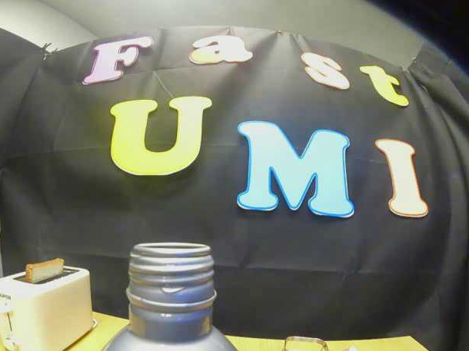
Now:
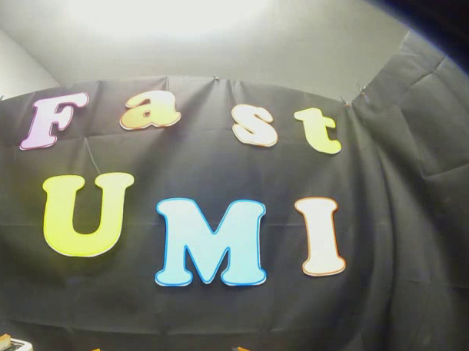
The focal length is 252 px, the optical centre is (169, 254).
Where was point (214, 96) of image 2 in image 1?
[281, 44]
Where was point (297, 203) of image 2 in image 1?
[378, 142]
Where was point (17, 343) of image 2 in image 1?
[70, 270]
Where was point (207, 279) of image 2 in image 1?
[293, 204]
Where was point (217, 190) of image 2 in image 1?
[299, 120]
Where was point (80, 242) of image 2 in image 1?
[153, 160]
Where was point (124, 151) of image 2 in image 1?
[198, 81]
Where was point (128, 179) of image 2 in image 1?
[206, 101]
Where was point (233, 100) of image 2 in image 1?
[300, 49]
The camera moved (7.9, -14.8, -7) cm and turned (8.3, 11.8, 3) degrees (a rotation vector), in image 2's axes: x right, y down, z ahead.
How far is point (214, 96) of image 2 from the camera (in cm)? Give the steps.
In image 1: (281, 44)
Lens distortion: too large to triangulate
Estimated depth: about 78.4 cm
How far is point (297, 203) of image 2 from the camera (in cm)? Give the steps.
In image 1: (378, 142)
Lens distortion: too large to triangulate
Estimated depth: about 71.9 cm
